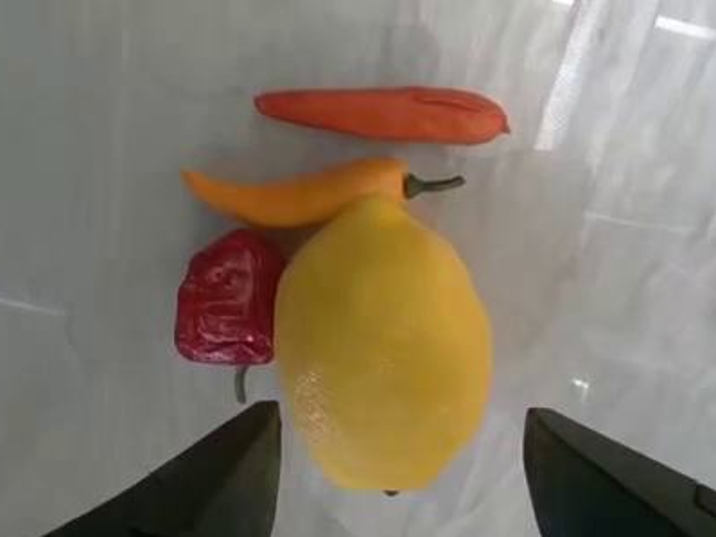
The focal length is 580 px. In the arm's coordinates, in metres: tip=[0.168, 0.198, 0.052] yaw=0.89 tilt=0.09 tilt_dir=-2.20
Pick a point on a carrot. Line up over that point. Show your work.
Carrot: at (379, 112)
Spot straight below the gripper: (408, 424)
Gap right in the image: about -0.009 m
Gap up in the image: about 0.056 m
Image right, in the arm's axes = (cos(yaw), sin(yaw)) = (cos(0.89), sin(0.89)) = (0.629, 0.777)
Image up, in the arm's axes = (-sin(yaw), cos(yaw)) = (-0.777, 0.629)
Move = gap right * image right + gap up * image up = -0.009 * (0.629, 0.777) + 0.056 * (-0.777, 0.629) = (-0.049, 0.028) m
Goal = tip + move = (0.168, 0.198) + (-0.049, 0.028) = (0.119, 0.226) m
Distance to move = sqrt((-0.049)^2 + 0.028^2) = 0.056 m
Lined up before the move (within 0.02 m)? 0.056 >= 0.02, so no
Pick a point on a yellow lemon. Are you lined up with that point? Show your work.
Yellow lemon: at (383, 351)
Spot straight below the gripper: (408, 424)
Gap right in the image: about -0.006 m
Gap up in the image: about 0.015 m
Image right, in the arm's axes = (cos(yaw), sin(yaw)) = (cos(0.89), sin(0.89)) = (0.629, 0.777)
Image up, in the arm's axes = (-sin(yaw), cos(yaw)) = (-0.777, 0.629)
Move = gap right * image right + gap up * image up = -0.006 * (0.629, 0.777) + 0.015 * (-0.777, 0.629) = (-0.015, 0.005) m
Goal = tip + move = (0.168, 0.198) + (-0.015, 0.005) = (0.153, 0.203) m
Distance to move = sqrt((-0.015)^2 + 0.005^2) = 0.016 m
Lined up (within 0.02 m)? 0.016 < 0.02, so yes
